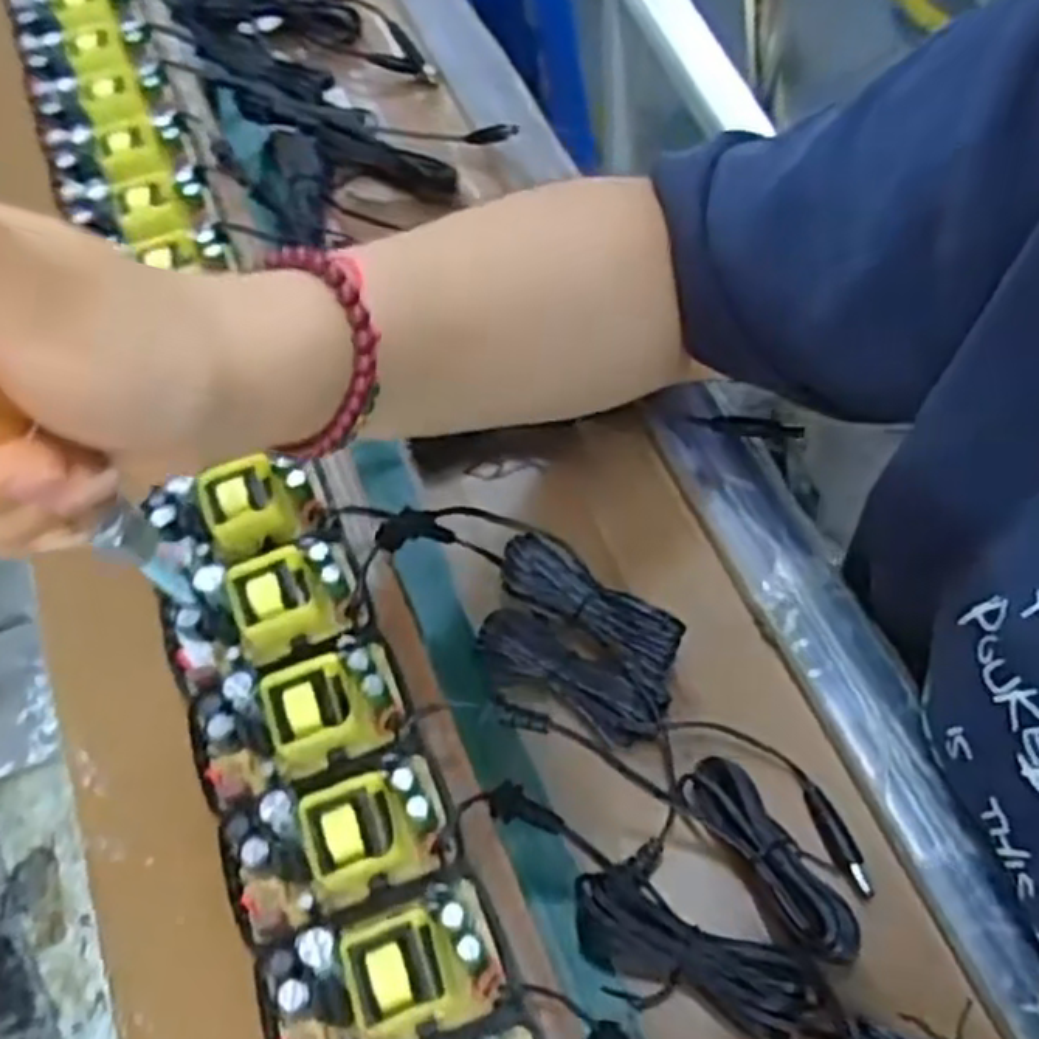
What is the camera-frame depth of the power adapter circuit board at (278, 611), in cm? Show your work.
Edge pixels: (219, 605), (345, 554)
True span parallel to the image plane: about 4.6 cm
Span in pixels = sqrt((345 - 219)^2 + (605 - 554)^2) = 136 px
Focal length: about 1030 px
Distance = focal length * true span / span in pixels = 1030 * 4.6 / 136 = 34.8 cm
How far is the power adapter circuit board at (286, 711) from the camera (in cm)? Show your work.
Edge pixels: (205, 748), (400, 692)
True span parallel to the image plane: about 6.5 cm
Span in pixels = sqrt((400 - 205)^2 + (748 - 692)^2) = 203 px
Distance = focal length * true span / span in pixels = 1030 * 6.5 / 203 = 33.0 cm
